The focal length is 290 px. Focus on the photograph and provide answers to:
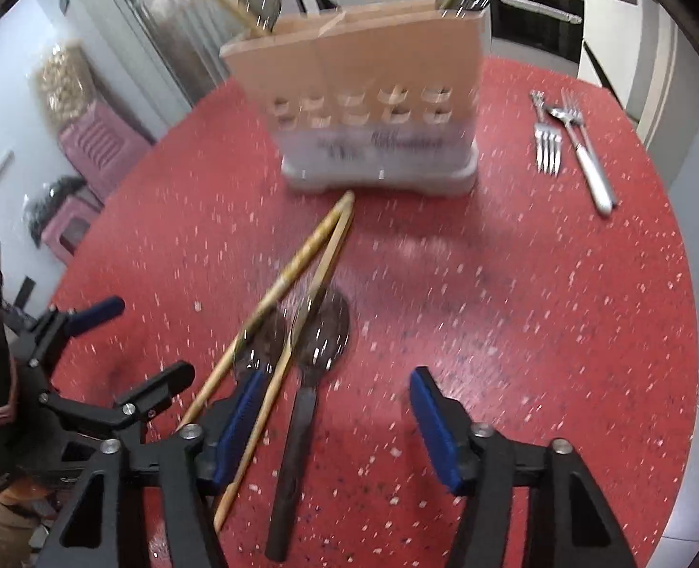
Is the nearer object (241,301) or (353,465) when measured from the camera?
(353,465)

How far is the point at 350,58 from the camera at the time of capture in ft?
0.391

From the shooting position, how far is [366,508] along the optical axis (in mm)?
117

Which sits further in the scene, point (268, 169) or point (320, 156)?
point (268, 169)

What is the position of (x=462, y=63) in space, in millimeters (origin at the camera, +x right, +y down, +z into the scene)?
(60, -115, 112)

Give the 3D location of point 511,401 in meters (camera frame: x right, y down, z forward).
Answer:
(0.086, 0.060, 0.128)

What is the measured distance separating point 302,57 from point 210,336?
185 mm

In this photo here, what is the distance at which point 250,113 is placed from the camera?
1.130 feet

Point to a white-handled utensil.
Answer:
(591,170)

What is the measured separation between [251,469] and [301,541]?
0.170 feet

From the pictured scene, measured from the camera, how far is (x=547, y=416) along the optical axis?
118mm

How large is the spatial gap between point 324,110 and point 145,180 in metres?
0.347

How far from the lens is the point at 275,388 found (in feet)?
0.508

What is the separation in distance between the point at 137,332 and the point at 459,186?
0.283 metres

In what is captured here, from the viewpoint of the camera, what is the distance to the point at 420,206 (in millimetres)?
199

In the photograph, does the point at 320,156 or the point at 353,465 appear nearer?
the point at 353,465

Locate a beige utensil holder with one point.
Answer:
[372, 103]

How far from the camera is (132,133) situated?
0.975 metres

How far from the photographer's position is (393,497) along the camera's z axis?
117 mm
